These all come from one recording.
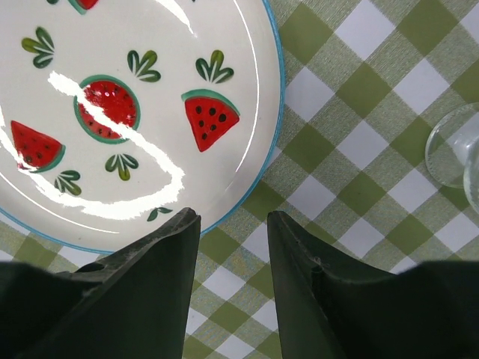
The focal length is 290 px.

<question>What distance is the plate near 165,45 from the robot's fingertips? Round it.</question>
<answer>Around 10 centimetres</answer>
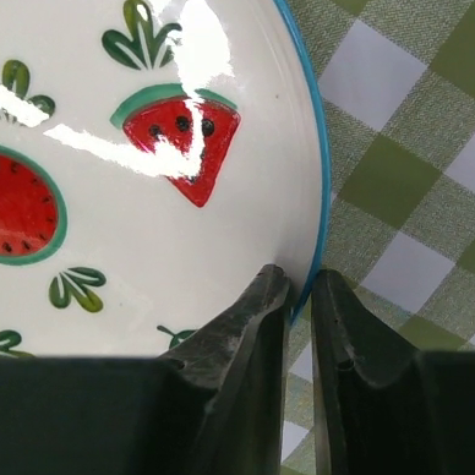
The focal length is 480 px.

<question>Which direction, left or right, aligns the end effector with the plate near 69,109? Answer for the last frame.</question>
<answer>Left</answer>
